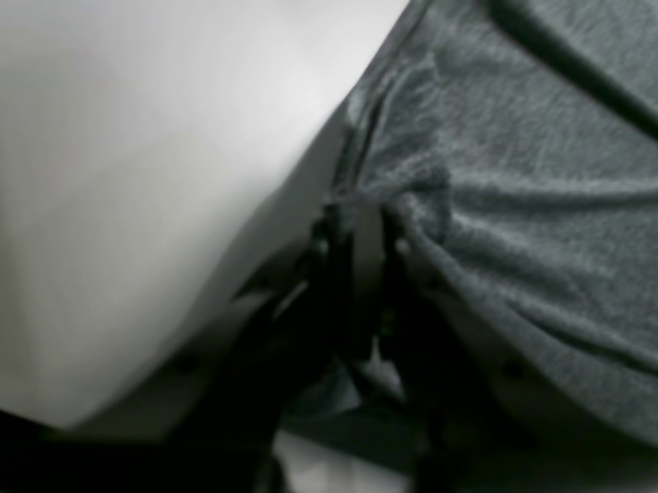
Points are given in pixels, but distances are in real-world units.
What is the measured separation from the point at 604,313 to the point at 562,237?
5.9 centimetres

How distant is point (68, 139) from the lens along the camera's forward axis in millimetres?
142

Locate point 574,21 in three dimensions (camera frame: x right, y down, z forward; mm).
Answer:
(146, -134, 213)

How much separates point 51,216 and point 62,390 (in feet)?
0.212

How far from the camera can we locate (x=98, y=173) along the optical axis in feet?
0.478

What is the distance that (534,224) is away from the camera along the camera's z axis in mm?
201

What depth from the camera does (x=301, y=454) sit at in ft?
0.525

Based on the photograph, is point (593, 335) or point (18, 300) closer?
point (18, 300)

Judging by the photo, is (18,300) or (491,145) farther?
(491,145)

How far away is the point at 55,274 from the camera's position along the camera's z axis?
0.463 feet

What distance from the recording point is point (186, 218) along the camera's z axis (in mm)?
156

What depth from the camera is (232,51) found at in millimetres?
161

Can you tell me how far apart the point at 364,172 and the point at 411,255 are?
0.076 meters

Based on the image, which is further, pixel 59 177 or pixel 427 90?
pixel 427 90

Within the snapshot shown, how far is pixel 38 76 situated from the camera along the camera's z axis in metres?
0.139

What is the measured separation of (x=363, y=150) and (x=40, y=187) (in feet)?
0.405

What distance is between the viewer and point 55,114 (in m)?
0.141

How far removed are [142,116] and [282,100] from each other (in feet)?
0.186

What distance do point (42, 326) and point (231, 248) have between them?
0.072 metres

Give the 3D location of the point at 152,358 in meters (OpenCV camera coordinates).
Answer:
(-0.070, 0.045, 0.152)

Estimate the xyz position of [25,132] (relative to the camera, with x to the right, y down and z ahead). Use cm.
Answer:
(-10.8, -4.1, 13.8)
